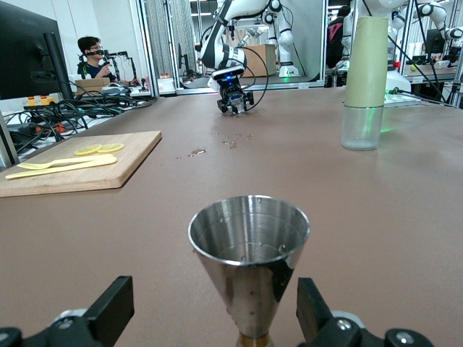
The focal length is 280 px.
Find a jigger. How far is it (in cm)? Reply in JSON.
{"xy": [248, 238], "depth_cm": 13.1}
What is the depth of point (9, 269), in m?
0.27
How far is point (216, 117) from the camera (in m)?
0.99
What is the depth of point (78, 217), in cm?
36.6
